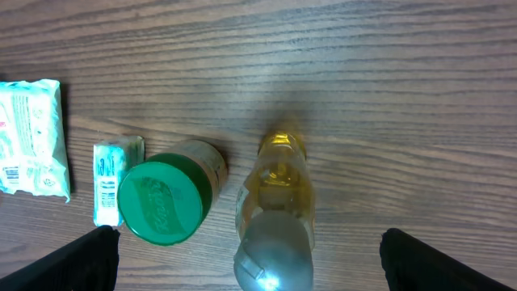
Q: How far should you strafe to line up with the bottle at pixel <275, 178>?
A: Right: 10 millimetres
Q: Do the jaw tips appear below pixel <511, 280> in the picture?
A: No
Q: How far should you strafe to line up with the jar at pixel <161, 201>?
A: Left: 68 millimetres
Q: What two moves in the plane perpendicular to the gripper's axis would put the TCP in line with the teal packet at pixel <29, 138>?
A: Left: 225 millimetres; down: 30 millimetres
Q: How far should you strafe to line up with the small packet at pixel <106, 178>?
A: Left: 129 millimetres
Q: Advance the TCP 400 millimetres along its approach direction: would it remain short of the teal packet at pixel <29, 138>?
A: No
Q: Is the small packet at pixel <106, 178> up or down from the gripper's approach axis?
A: Down
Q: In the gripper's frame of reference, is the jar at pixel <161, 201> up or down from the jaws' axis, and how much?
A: Down: 44 millimetres
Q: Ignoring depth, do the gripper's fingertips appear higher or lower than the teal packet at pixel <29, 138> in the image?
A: Lower
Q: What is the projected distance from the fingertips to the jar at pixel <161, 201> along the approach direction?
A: 81 millimetres
